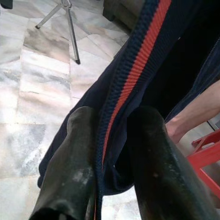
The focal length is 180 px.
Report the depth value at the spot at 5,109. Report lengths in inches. 31.8 in
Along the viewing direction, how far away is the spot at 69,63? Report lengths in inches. 46.8 in
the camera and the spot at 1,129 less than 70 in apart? yes
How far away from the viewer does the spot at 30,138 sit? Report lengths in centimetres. 77.5 cm
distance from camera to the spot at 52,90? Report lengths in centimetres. 98.6 cm
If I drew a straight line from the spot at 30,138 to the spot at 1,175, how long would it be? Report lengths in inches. 7.1 in
